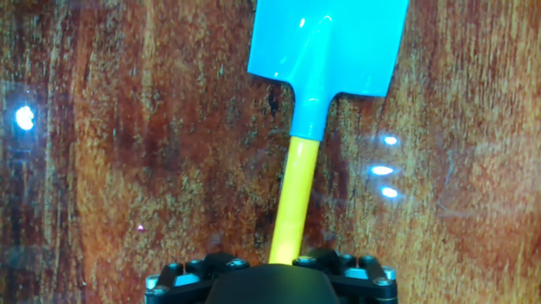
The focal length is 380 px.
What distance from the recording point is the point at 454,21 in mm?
272

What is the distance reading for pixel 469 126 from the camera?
0.906 feet

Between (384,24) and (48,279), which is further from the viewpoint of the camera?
(48,279)

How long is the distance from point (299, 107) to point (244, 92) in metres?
0.04

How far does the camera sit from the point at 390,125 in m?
0.28

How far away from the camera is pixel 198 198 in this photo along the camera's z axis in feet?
0.91

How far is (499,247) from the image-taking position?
0.920 feet

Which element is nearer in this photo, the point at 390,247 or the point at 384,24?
the point at 384,24

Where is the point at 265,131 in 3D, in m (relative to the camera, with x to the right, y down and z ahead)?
(-0.006, -0.019, 0.276)

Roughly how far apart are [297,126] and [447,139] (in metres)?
0.11

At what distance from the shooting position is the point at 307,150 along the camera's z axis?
0.25 m

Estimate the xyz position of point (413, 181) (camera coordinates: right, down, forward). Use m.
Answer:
(0.101, 0.017, 0.278)

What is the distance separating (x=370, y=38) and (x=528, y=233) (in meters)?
0.18

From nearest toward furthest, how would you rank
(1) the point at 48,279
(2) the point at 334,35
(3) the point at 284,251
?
(3) the point at 284,251 → (2) the point at 334,35 → (1) the point at 48,279

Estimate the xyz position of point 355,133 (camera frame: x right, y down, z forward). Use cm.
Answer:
(5.9, -1.8, 27.6)

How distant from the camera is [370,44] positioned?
10.24 inches

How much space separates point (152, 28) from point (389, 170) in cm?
19.8

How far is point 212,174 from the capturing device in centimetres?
27.7

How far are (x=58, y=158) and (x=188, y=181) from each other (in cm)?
9.5

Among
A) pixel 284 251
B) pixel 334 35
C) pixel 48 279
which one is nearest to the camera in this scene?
pixel 284 251

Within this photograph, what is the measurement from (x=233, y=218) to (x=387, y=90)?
0.14 m

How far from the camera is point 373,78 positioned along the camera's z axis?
0.27 meters

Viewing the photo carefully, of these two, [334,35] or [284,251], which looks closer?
[284,251]
